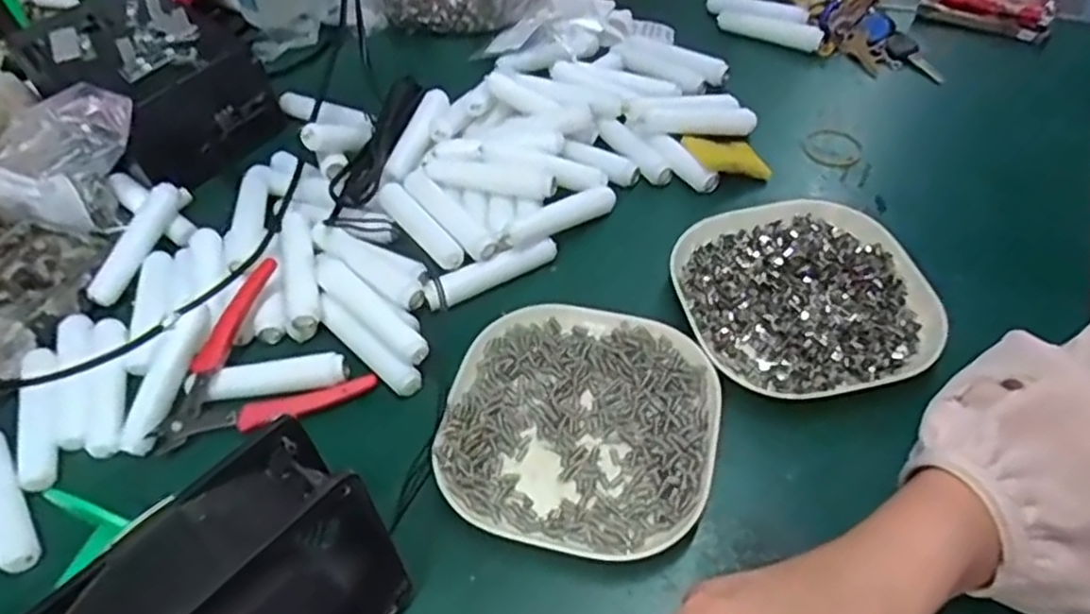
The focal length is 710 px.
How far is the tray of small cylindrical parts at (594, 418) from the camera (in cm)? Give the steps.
Edge pixels: (435, 434), (719, 432)
Physical size parallel to the image plane: about 15.2 cm
Size in pixels = sqrt((719 - 435)^2 + (434 - 432)^2) = 284 px
Distance = focal length * physical size / size in pixels = 710 * 15.2 / 284 = 38.0 cm
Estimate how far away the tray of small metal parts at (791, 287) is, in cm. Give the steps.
Edge pixels: (677, 299), (940, 299)
Physical size parallel to the image plane: about 15.9 cm
Size in pixels = 940 - 677 = 263 px
Distance = focal length * physical size / size in pixels = 710 * 15.9 / 263 = 42.9 cm
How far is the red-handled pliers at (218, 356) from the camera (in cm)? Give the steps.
Edge pixels: (155, 455), (377, 380)
Physical size parallel to the image plane: about 13.4 cm
Size in pixels = sqrt((377 - 155)^2 + (455 - 380)^2) = 234 px
Distance = focal length * physical size / size in pixels = 710 * 13.4 / 234 = 40.7 cm
